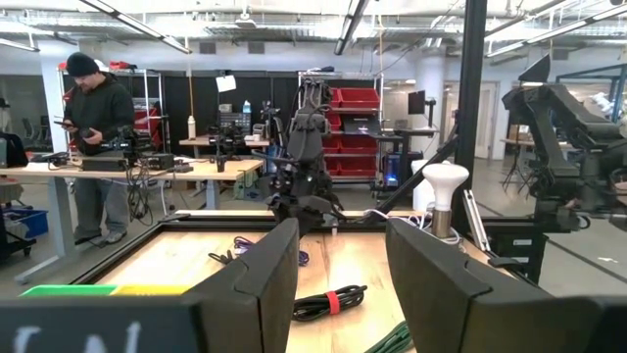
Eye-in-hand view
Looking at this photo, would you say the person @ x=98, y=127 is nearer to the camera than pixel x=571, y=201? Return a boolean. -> False
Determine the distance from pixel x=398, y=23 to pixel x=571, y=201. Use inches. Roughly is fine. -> 184 in
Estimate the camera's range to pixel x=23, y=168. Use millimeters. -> 2065 mm
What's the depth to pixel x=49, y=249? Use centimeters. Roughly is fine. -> 268 cm
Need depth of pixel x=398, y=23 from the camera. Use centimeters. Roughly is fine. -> 473 cm
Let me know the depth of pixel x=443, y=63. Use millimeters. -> 4871 mm
